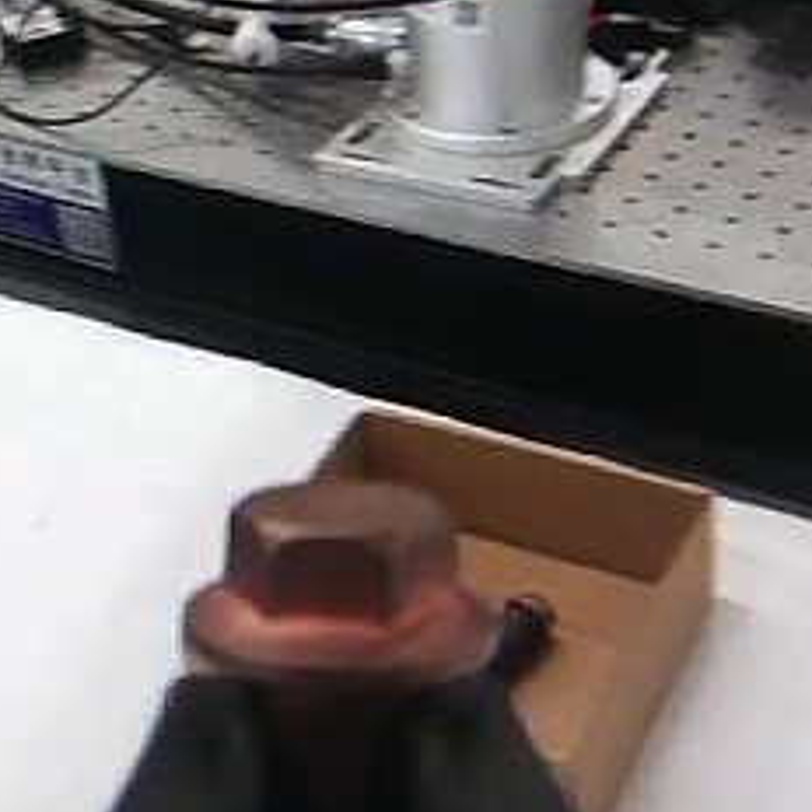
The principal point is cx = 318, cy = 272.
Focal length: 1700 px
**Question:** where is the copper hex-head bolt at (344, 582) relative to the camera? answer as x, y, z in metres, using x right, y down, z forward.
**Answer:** 0.001, 0.019, 0.103

